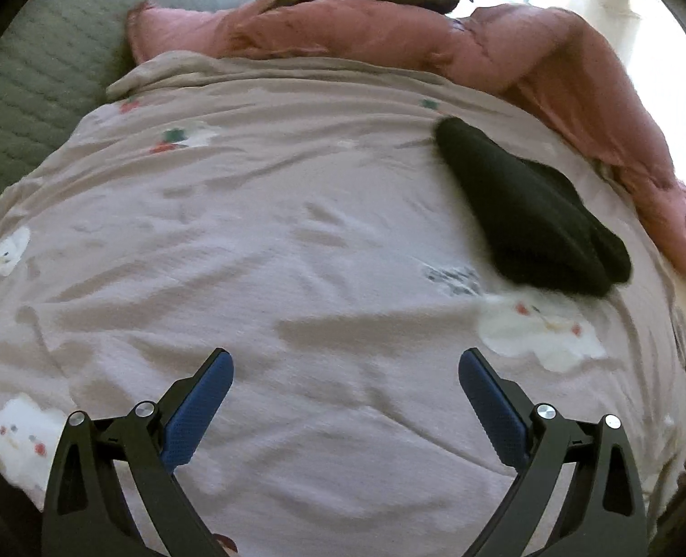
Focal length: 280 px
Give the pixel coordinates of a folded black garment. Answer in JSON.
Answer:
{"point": [530, 209]}
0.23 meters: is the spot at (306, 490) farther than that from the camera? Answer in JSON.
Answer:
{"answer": false}
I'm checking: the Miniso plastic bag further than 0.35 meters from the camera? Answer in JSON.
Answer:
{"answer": null}
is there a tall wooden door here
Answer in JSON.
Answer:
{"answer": false}
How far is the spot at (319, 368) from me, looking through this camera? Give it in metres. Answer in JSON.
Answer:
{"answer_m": 0.149}
